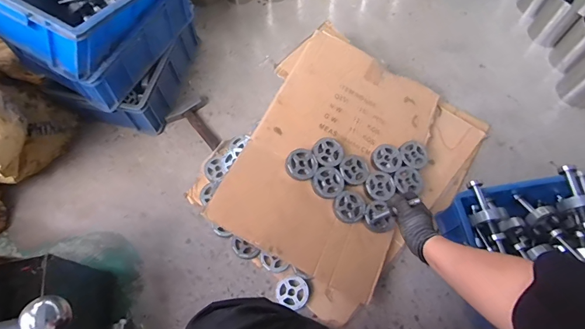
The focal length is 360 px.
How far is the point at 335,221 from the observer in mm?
887

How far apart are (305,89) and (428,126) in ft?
1.230

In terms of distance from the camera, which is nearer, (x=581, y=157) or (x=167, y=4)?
(x=167, y=4)

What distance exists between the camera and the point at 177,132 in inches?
42.28

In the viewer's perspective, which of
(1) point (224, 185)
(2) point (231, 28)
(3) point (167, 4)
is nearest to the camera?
(1) point (224, 185)

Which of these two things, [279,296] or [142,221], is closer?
[279,296]

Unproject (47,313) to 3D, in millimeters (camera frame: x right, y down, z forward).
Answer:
(-161, 98, 239)

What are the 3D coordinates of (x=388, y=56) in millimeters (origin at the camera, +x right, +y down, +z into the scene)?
(325, -366, 1230)

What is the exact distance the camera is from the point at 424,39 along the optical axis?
1230mm

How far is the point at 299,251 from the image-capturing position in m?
0.838

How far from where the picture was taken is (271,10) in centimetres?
136.7

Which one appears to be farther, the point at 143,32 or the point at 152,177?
the point at 152,177

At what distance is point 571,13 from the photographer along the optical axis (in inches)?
43.31

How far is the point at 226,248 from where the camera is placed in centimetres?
93.5

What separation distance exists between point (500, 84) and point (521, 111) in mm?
114

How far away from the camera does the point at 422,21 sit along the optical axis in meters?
1.251

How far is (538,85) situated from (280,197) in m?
0.938

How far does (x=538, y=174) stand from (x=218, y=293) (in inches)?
36.88

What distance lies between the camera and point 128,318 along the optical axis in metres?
0.862

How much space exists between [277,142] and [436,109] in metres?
0.507

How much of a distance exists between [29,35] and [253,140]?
50.9 centimetres

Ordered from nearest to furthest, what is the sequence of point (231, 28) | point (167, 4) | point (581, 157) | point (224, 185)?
point (224, 185) < point (167, 4) < point (581, 157) < point (231, 28)

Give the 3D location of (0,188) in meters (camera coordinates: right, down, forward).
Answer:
(-0.776, 0.063, 0.968)
